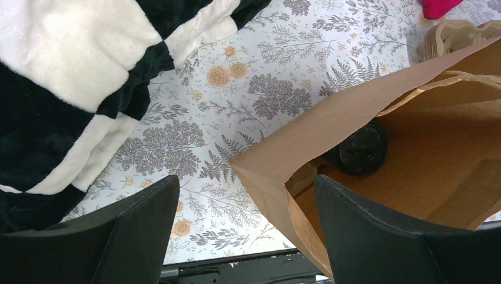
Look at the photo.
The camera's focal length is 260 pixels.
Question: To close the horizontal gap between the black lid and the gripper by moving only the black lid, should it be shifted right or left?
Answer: left

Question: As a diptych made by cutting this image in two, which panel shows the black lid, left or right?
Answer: right

